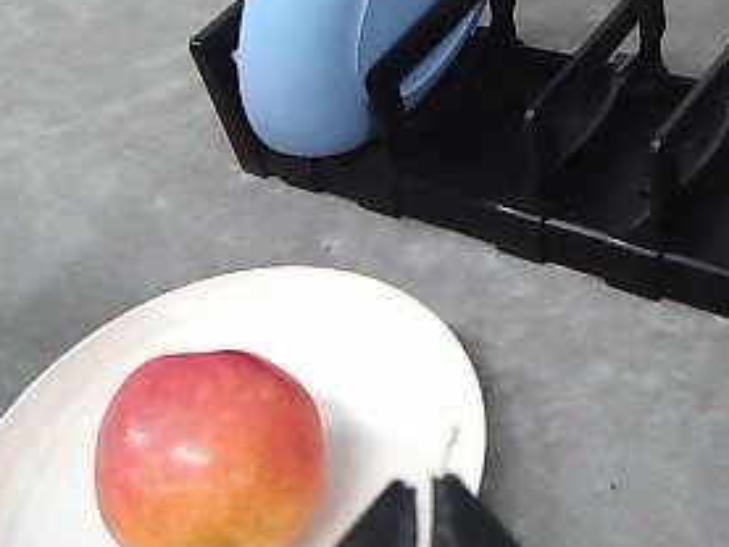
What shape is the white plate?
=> The white plate is round.
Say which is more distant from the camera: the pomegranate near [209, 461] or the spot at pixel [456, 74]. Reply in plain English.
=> Comparing the pomegranate near [209, 461] with the spot at pixel [456, 74], the object at greater depth is the spot at pixel [456, 74].
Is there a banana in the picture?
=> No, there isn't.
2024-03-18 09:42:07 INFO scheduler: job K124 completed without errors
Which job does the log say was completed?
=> K124
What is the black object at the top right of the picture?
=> It is a rack with slots and upright dividers.
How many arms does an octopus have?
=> Eight
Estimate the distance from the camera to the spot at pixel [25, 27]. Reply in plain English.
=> The estimated depth of the spot at pixel [25, 27] from the camera is 76.3 cm.
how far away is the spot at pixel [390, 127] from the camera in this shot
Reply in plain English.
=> The spot at pixel [390, 127] appears at a camera distance of 51.7 cm.
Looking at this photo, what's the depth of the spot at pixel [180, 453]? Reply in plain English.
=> The estimated depth of the spot at pixel [180, 453] from the camera is 38.4 cm.
